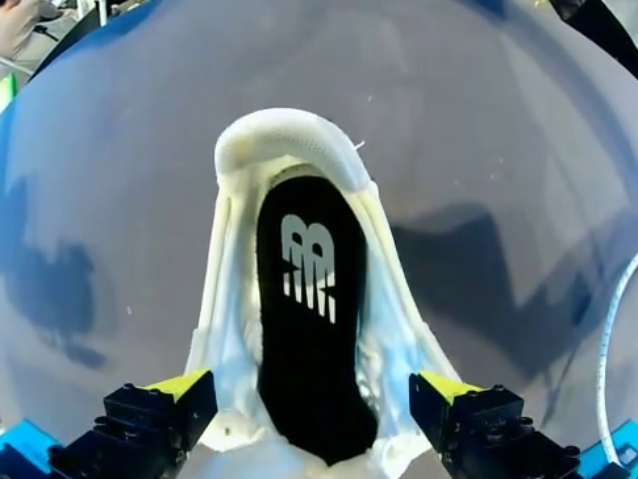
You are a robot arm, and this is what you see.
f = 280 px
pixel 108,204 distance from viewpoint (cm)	20
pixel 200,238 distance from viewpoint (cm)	20
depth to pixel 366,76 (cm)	20
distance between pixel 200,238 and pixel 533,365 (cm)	31
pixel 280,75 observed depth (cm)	20
